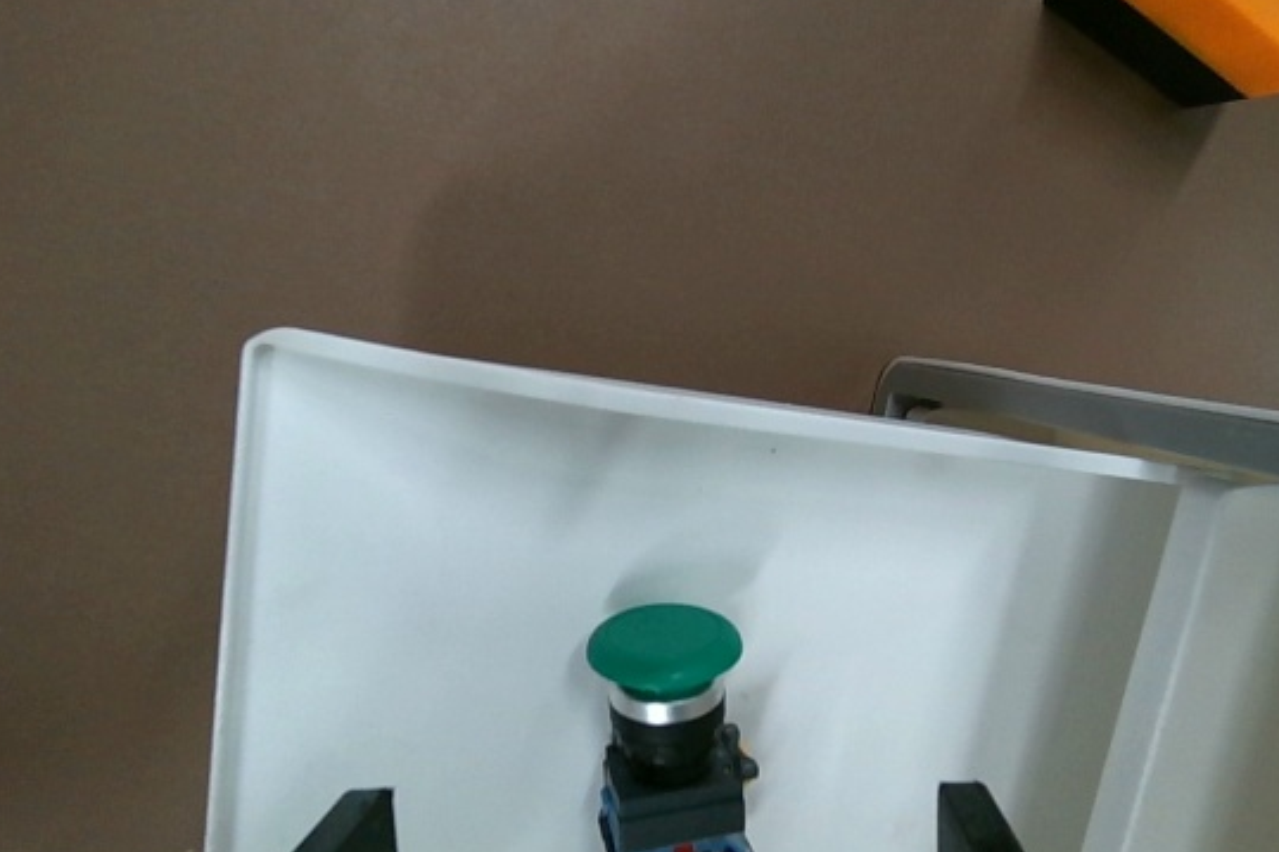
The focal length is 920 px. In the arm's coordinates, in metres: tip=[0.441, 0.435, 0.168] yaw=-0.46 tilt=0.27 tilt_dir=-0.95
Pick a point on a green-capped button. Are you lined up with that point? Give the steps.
Green-capped button: at (656, 651)
Spot straight below the gripper: (618, 655)
Error right in the picture ≈ 0.009 m
Error up in the picture ≈ 0.000 m
Picture right, in the arm's axes = (cos(yaw), sin(yaw)) = (cos(-0.46), sin(-0.46)) = (0.896, -0.444)
Picture up, in the arm's axes = (-sin(yaw), cos(yaw)) = (0.444, 0.896)
Move = error right · picture right + error up · picture up = 0.009 · (0.896, -0.444) + 0.000 · (0.444, 0.896) = (0.008, -0.004) m
Target = tip + move = (0.441, 0.435) + (0.008, -0.004) = (0.449, 0.431) m
Distance to move = √(0.008² + (-0.004)²) = 0.009 m
Lined up (within 0.02 m)? 0.009 < 0.02, so yes
